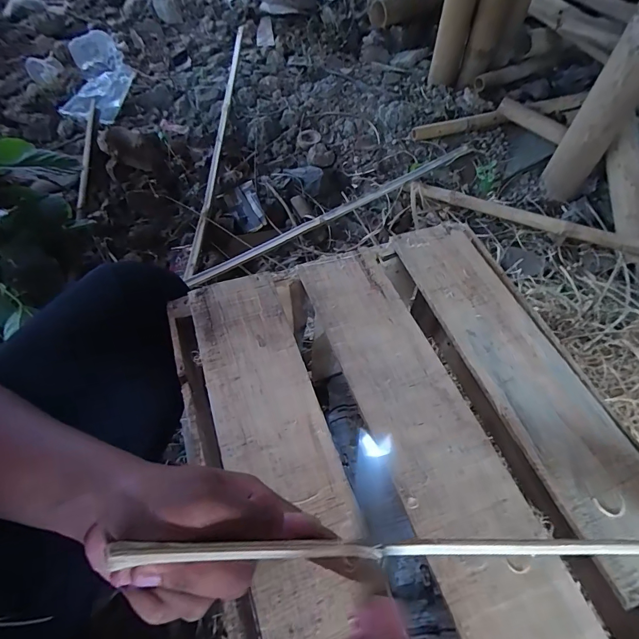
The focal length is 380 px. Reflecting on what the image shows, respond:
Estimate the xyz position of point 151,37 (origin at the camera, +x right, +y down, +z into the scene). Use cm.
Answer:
(-60.9, -102.0, 138.8)

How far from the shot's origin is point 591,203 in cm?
100.2

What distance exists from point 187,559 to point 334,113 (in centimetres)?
117.2

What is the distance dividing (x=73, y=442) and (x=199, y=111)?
1.107 m

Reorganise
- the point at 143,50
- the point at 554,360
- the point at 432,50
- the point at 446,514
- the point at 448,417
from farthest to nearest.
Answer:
the point at 143,50
the point at 432,50
the point at 554,360
the point at 448,417
the point at 446,514

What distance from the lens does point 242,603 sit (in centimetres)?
28.9

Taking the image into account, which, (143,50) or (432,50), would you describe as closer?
(432,50)

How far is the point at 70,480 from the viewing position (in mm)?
239

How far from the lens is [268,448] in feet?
1.049

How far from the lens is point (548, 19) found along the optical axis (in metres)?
1.080

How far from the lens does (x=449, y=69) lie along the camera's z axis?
1187mm

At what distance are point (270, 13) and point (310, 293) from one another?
1436 mm

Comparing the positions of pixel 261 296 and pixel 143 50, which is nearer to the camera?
pixel 261 296

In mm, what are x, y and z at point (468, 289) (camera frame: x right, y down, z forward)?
(163, -32, 418)

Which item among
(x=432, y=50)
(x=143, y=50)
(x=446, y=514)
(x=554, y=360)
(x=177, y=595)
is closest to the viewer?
(x=177, y=595)

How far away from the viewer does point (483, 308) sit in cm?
40.4

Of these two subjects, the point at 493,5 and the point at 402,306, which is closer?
the point at 402,306

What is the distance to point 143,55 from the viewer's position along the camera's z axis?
129.1 cm

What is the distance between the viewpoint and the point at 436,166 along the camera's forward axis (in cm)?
100.2

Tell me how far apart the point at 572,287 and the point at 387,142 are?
0.601 m

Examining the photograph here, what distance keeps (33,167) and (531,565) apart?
2.937 feet

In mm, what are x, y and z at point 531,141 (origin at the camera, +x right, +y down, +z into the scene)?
(573, -481, 1037)

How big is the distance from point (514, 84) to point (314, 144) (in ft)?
2.161
